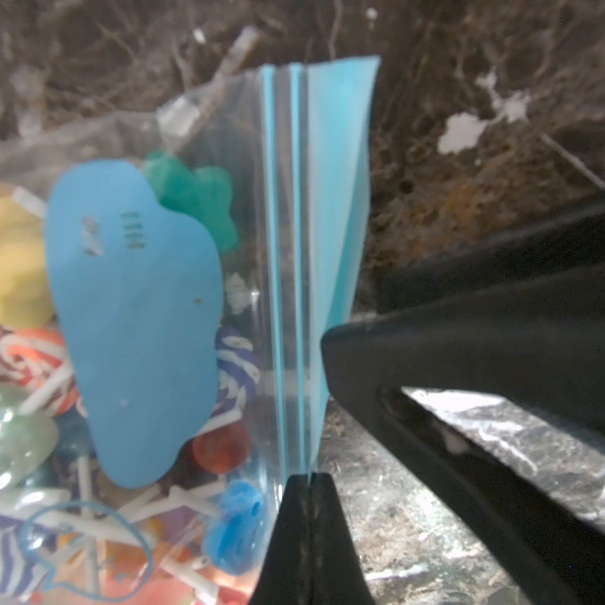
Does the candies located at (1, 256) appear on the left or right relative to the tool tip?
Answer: left
